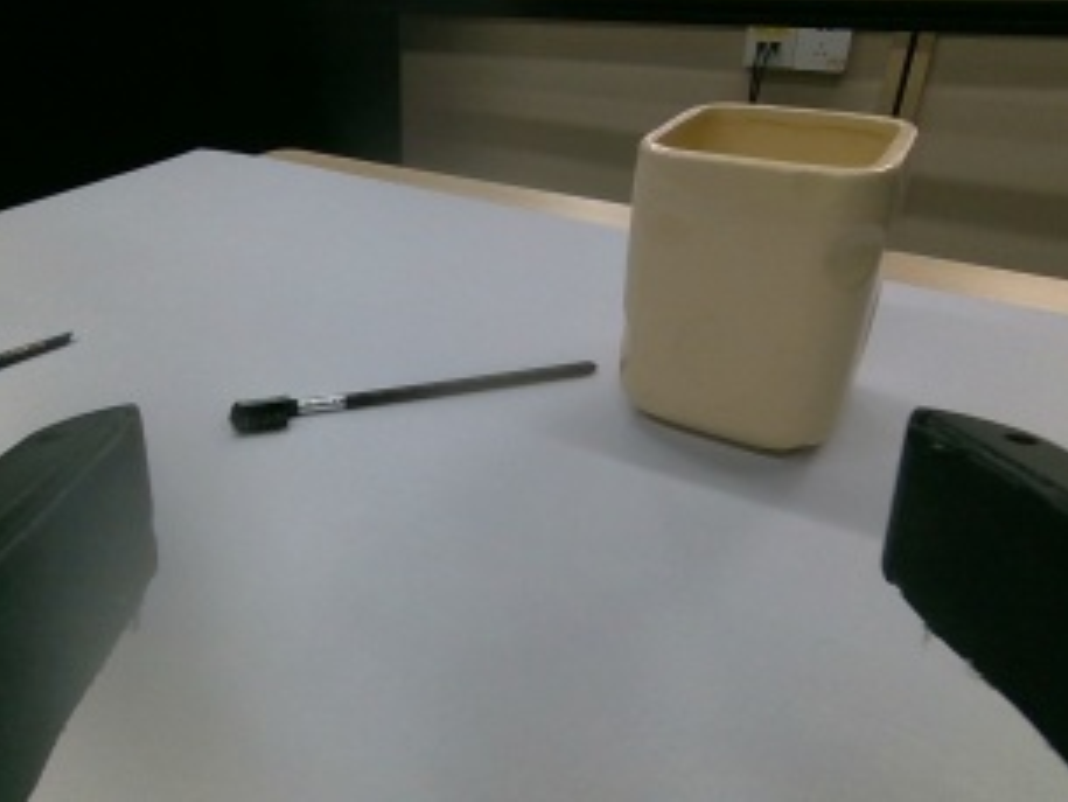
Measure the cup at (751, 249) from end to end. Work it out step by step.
Actual size ≈ 13.1 cm
Edges: (707, 432), (785, 109)
Size in the image = √((785 - 707)² + (432 - 109)²) = 332 px
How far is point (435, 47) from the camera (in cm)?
169.7
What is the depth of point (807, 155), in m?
0.298
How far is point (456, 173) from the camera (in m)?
1.821
